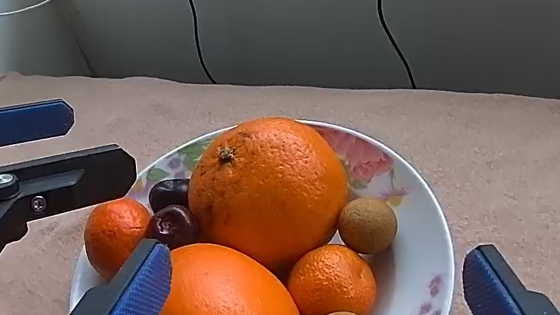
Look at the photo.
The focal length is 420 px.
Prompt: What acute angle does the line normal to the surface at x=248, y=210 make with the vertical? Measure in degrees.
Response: 43

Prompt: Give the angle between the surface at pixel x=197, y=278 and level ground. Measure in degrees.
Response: 20

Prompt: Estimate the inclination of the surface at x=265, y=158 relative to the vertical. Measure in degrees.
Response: 76

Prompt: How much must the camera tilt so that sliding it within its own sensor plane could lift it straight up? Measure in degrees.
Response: 43

